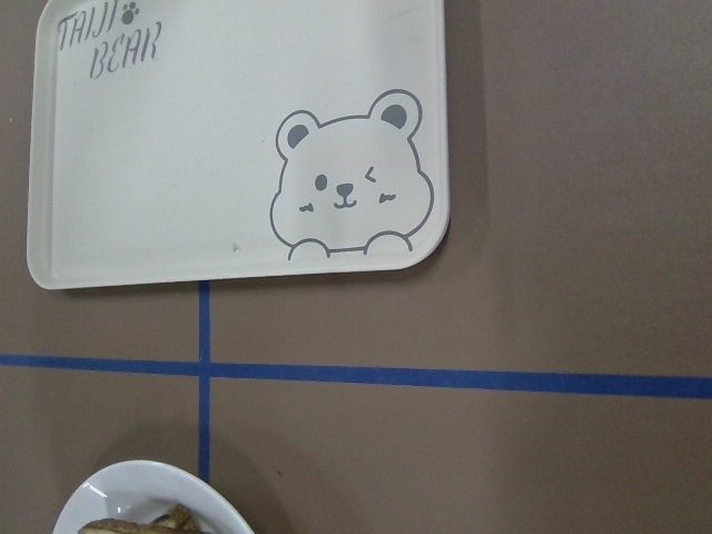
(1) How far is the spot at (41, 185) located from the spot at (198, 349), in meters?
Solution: 0.232
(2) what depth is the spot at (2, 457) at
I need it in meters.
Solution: 0.472
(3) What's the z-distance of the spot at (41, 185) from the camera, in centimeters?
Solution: 46.4
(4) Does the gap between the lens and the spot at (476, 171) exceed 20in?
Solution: No
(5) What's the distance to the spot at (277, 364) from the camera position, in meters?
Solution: 0.348
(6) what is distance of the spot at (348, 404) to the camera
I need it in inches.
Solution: 12.7
